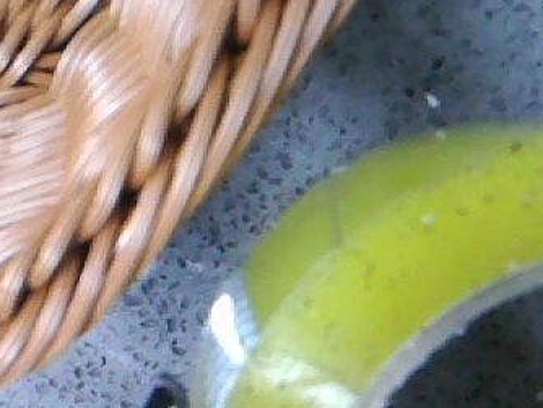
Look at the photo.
Q: Tell me the distance between the camera and the point at column 186, row 25. A rough figure will do.
A: about 0.12 m
Q: Check whether the distance from the camera to the point at column 33, row 96 is below 0.07 m.
A: nope
Q: The point at column 382, row 283 is how far from the camera? A rough figure will do.
A: about 0.09 m
Q: Camera-to-point at column 238, row 65 range? A rough figure will do.
A: about 0.11 m
Q: So how far away from us is the point at column 426, row 153 in this picture? A rough figure will do.
A: about 0.09 m
